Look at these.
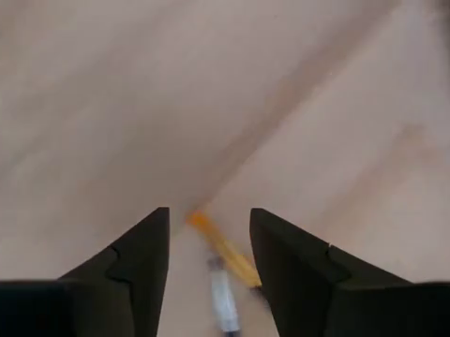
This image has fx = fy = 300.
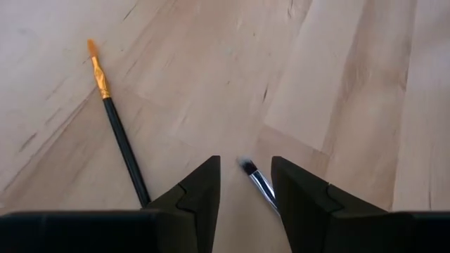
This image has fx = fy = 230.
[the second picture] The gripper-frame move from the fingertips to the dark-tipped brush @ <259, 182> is 8 mm right, 13 mm down and 9 mm forward.
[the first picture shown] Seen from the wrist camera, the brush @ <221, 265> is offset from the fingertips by 7 mm right.
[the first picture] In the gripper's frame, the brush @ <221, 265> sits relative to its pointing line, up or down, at 34 mm down.
